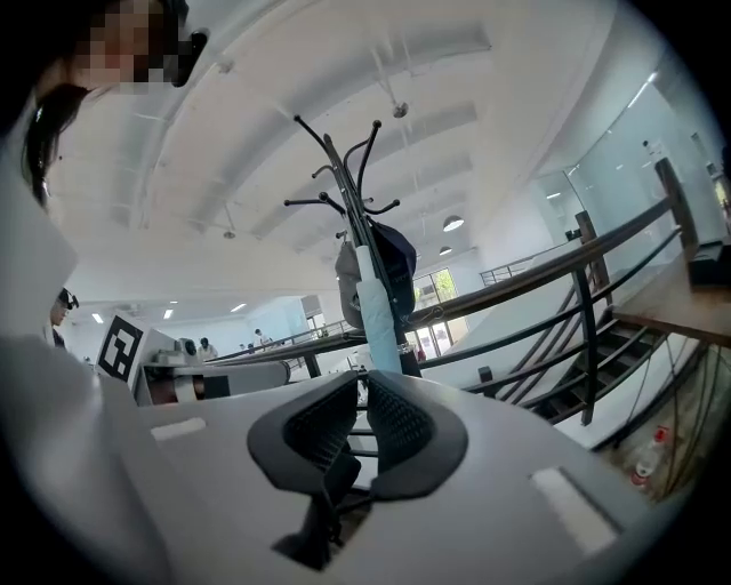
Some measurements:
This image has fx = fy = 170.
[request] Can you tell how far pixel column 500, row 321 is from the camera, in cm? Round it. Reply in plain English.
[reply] From the lens, pixel column 500, row 321 is about 176 centimeters away.
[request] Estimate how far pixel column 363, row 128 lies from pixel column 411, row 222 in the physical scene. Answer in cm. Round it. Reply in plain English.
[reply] Taking depth into account, pixel column 411, row 222 and pixel column 363, row 128 are 327 centimeters apart.
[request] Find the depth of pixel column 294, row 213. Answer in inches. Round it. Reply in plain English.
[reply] The camera is separated from pixel column 294, row 213 by 139 inches.
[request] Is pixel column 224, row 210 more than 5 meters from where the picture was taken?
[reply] nope
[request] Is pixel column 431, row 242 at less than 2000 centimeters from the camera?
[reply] yep
